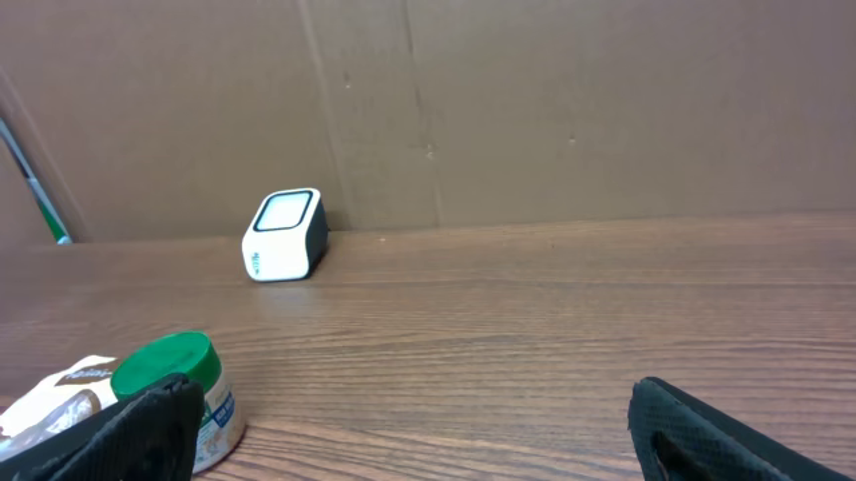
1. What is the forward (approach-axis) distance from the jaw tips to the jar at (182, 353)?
Approx. 17.6 cm.
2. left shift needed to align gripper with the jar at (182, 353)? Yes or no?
Yes.
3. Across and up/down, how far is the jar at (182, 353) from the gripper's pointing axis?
17.6 cm left / 13.4 cm down.
